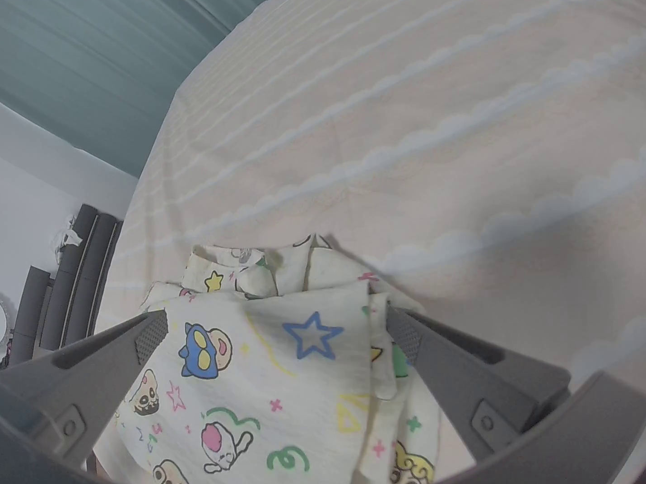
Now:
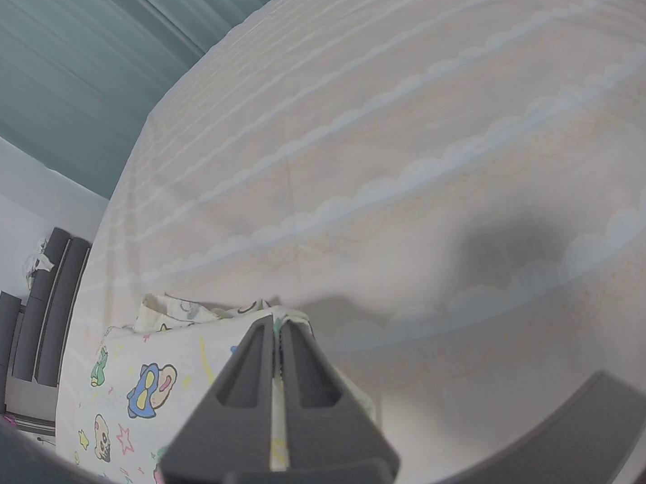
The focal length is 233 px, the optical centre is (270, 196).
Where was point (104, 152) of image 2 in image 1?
[130, 130]
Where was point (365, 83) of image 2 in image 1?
[402, 53]
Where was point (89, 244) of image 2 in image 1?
[117, 219]
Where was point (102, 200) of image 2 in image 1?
[129, 176]
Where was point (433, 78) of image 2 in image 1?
[463, 49]
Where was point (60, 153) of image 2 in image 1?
[86, 132]
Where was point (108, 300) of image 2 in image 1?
[149, 260]
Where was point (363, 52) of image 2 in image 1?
[398, 25]
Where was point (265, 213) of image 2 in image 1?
[314, 164]
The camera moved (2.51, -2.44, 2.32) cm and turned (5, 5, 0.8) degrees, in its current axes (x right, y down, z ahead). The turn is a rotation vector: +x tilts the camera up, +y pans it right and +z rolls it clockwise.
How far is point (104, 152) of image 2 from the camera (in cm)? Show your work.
In image 1: (130, 130)
Lens distortion: too large to triangulate
Estimated depth ≈ 159.6 cm
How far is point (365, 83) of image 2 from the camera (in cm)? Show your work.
In image 1: (402, 53)
Lens distortion: too large to triangulate
Estimated depth ≈ 18.6 cm
